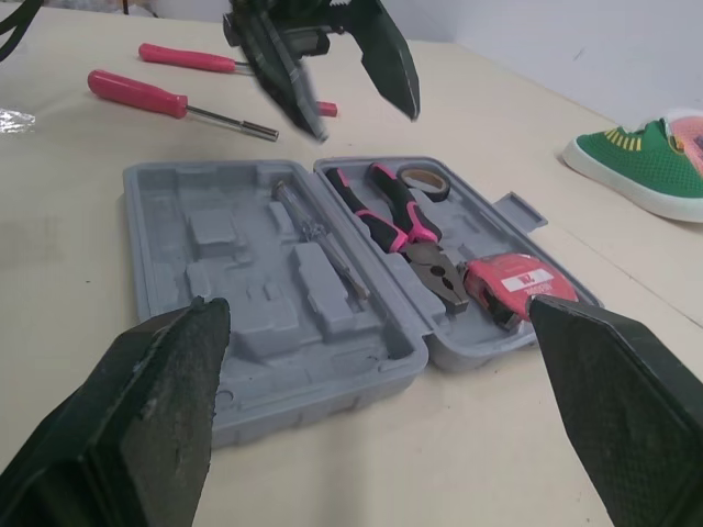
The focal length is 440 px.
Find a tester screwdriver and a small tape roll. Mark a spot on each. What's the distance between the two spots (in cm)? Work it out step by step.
Tester screwdriver: pixel (111, 87), depth: about 37.6 cm
Small tape roll: pixel (433, 183), depth: about 35.7 cm
Difference across the image: about 29.1 cm
Depth difference = 37.6 - 35.7 = 1.9 cm
Total distance = sqrt(difference across the image^2 + depth difference^2) = sqrt(29.1^2 + 1.9^2) = 29.2 cm
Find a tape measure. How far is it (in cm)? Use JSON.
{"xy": [503, 280], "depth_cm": 25.0}
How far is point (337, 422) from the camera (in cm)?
18.5
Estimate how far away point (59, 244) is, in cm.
23.5
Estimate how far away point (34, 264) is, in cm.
22.1
